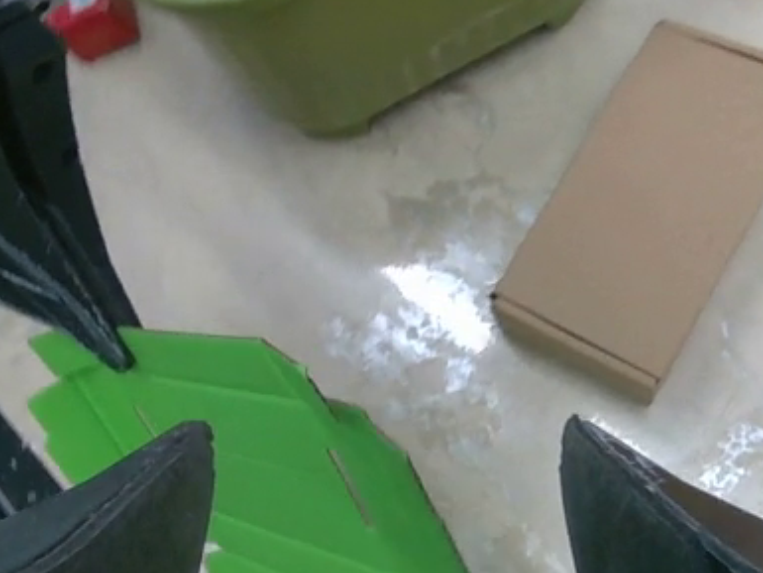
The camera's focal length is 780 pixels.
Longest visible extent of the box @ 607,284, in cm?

18.3

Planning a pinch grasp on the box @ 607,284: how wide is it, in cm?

9.0

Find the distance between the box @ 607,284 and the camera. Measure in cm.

38.0

